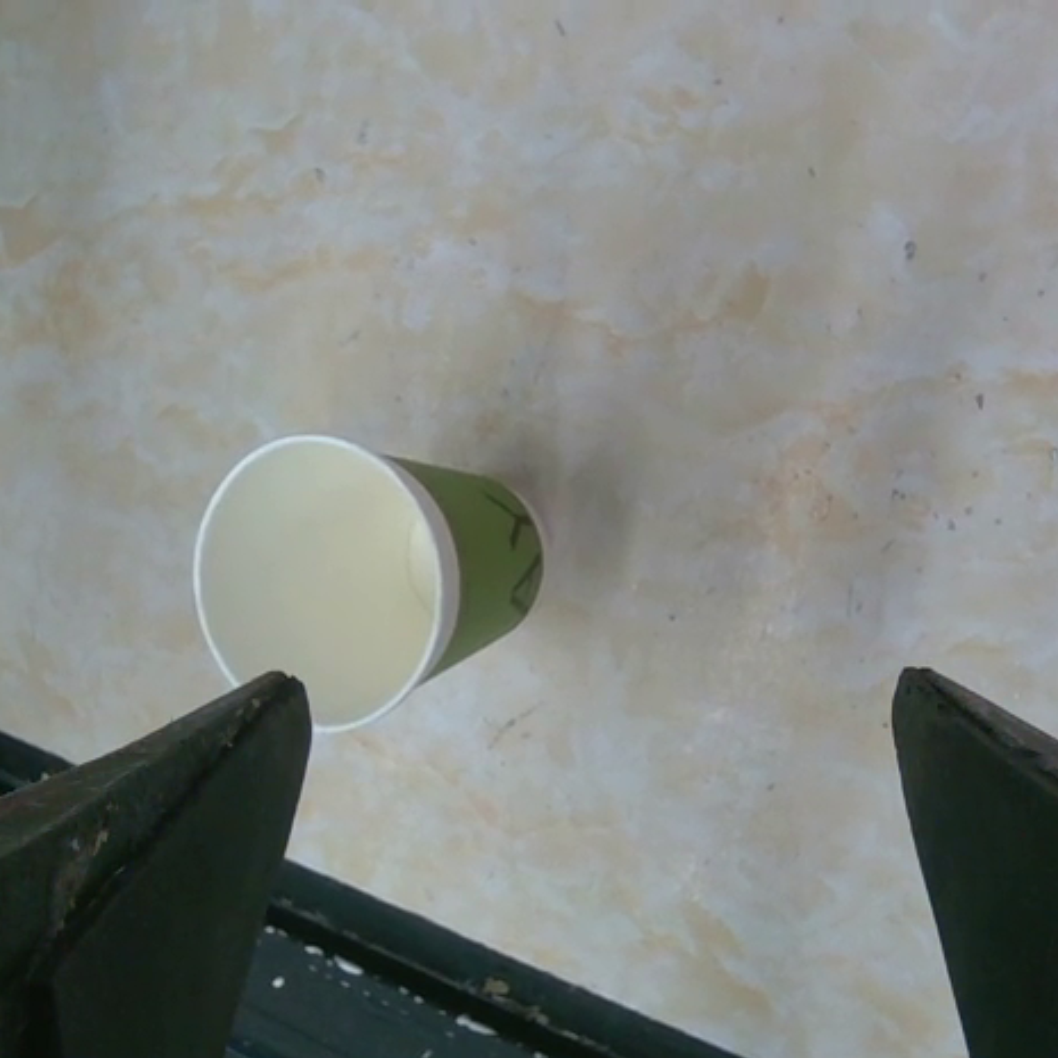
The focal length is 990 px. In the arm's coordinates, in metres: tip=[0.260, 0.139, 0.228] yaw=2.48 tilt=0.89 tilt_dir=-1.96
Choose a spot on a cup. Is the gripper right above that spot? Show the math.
Cup: pixel (367, 567)
Going straight down, the gripper lands at: (806, 599)
Offset right in the image ≈ -0.160 m
Offset up in the image ≈ 0.011 m
Image right, in the arm's axes = (cos(yaw), sin(yaw)) = (cos(2.48), sin(2.48)) = (-0.789, 0.614)
Image up, in the arm's axes = (-sin(yaw), cos(yaw)) = (-0.614, -0.789)
Move = offset right × image right + offset up × image up = -0.160 × (-0.789, 0.614) + 0.011 × (-0.614, -0.789) = (0.119, -0.107) m
Goal = tip + move = (0.260, 0.139) + (0.119, -0.107) = (0.379, 0.032) m
Length of the move = √(0.119² + (-0.107)²) = 0.160 m
Lined up (within 0.02 m)? 0.160 ≥ 0.02, so no
